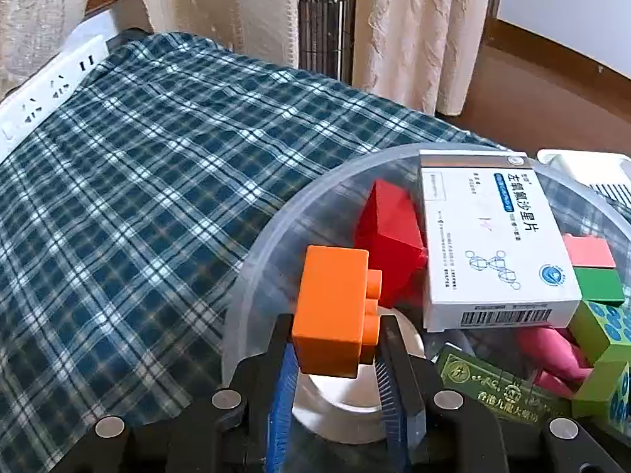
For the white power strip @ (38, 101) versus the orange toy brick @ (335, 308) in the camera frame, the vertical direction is up.
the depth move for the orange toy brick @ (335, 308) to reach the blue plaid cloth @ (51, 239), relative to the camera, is farther
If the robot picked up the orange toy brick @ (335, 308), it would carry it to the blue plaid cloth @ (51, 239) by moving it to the left in the frame.
